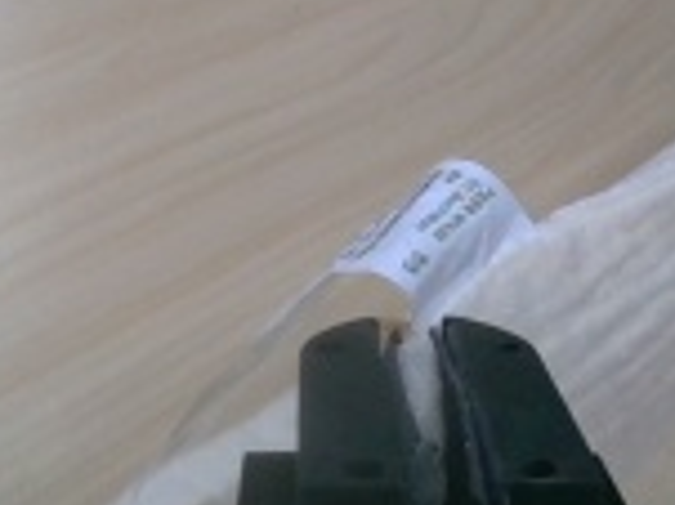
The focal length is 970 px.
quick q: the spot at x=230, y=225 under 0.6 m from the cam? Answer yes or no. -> Yes.
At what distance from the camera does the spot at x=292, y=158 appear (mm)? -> 320 mm.
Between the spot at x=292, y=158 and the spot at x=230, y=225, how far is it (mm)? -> 42 mm.
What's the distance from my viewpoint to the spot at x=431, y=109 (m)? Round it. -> 0.35 m.
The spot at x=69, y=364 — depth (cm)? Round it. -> 24 cm.
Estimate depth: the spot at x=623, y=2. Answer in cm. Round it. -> 45 cm.
